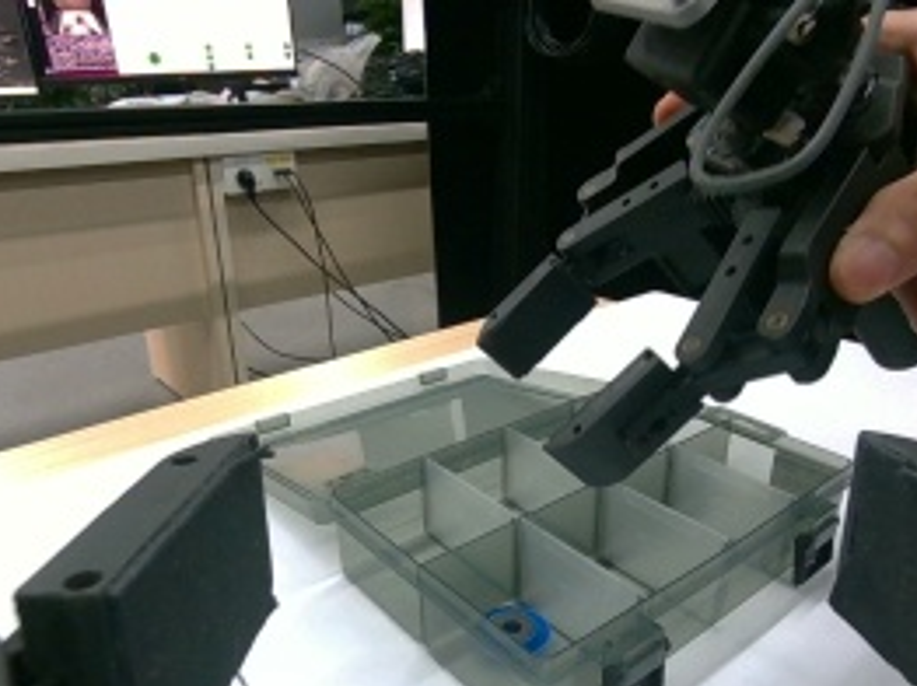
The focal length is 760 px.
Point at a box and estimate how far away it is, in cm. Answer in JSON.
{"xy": [551, 579], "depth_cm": 29.3}
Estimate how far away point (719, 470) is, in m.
0.335
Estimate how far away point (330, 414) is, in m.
0.459
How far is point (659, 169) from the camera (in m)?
0.250
